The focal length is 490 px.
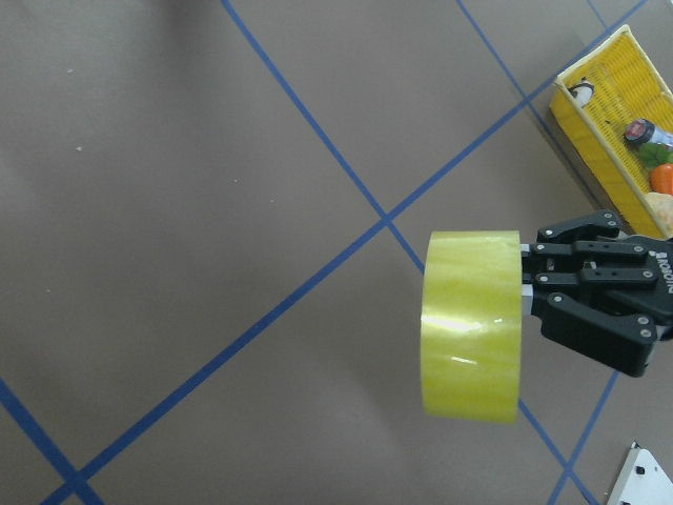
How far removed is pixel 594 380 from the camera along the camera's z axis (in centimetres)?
67.7

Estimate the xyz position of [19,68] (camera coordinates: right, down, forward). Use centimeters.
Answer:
(-28.4, -16.7, 43.5)

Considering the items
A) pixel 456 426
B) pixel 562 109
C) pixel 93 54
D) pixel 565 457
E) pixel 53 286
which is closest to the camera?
pixel 53 286

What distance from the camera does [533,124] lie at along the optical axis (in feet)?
2.542

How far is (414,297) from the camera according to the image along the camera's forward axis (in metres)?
0.588

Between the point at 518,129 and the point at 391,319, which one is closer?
the point at 391,319

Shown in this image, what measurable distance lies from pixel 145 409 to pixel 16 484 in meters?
0.100

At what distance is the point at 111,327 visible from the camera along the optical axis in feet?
1.366

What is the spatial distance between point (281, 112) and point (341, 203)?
0.415ft

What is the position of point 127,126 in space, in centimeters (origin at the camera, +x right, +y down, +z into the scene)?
(-20.2, -12.4, 47.1)

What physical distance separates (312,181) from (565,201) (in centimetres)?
43.3

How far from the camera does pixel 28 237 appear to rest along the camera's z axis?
1.325ft

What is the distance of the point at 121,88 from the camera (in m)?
0.479

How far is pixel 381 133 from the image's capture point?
0.631m

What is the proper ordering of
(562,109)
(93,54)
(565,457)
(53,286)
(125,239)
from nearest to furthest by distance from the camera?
(53,286)
(125,239)
(93,54)
(565,457)
(562,109)

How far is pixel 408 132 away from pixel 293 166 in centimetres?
18.9

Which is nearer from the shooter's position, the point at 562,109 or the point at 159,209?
the point at 159,209

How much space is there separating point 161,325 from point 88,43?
284 mm

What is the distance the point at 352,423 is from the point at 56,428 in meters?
0.267

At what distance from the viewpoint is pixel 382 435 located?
50.9 centimetres

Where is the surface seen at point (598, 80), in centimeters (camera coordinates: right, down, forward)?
(42.5, -28.2, 78.8)

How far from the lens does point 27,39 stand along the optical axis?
44.5cm
